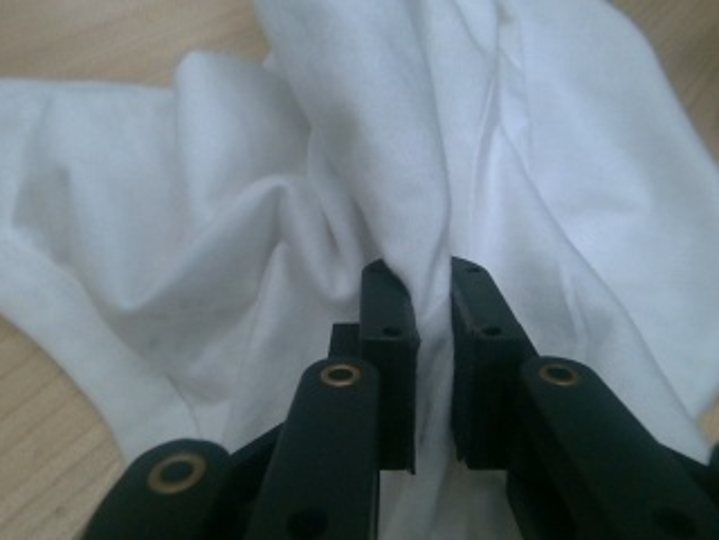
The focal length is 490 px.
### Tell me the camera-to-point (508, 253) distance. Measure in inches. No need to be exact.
Point (508, 253) sits about 5 inches away.

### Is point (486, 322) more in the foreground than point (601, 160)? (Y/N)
Y.

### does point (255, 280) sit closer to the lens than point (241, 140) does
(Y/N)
Y.

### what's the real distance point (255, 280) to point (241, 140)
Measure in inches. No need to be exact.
approx 2 inches

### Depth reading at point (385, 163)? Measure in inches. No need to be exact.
The depth is 4 inches.

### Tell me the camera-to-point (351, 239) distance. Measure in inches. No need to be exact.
Depth: 5 inches.

